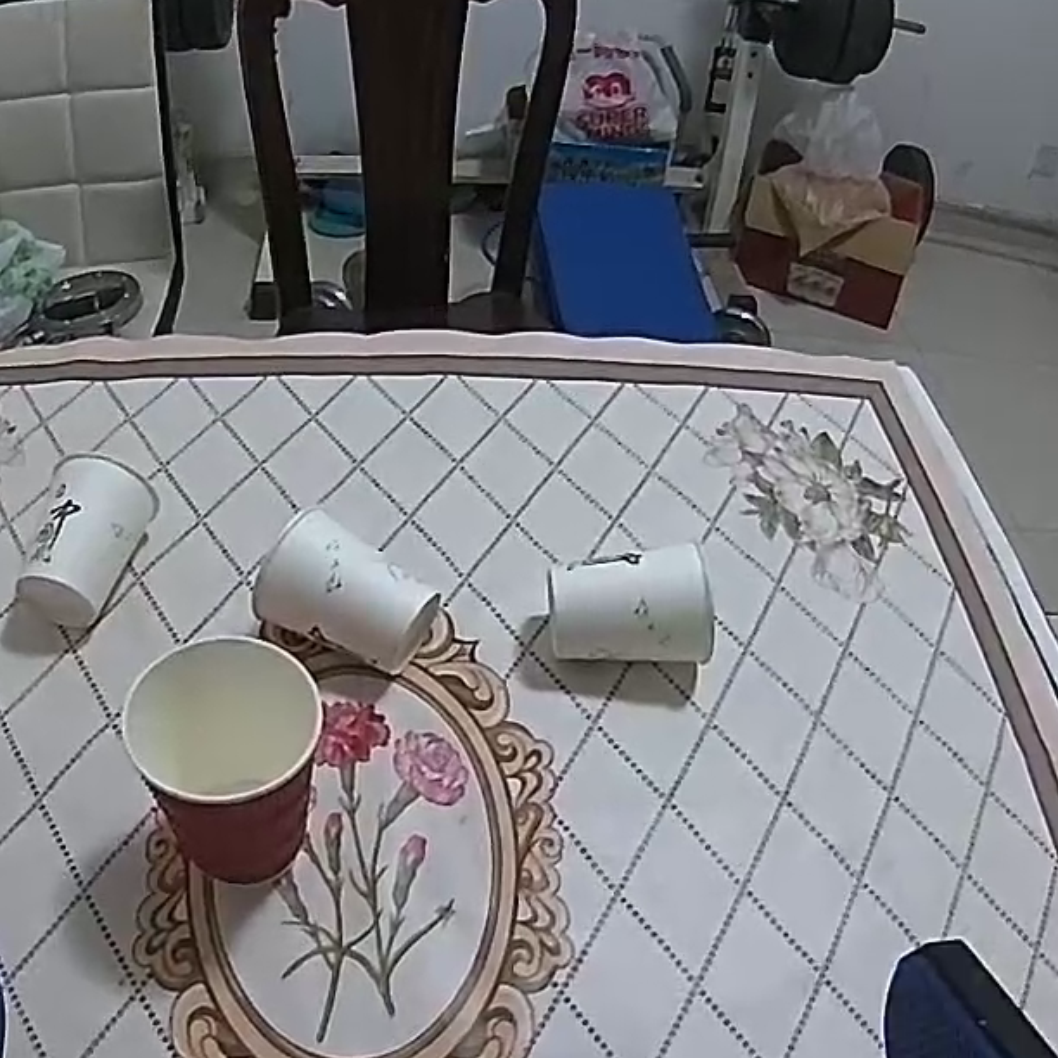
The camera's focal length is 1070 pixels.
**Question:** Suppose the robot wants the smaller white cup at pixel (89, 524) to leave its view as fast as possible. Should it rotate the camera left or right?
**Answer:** right

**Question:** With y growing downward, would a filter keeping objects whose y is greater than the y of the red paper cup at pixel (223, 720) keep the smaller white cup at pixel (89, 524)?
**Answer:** no

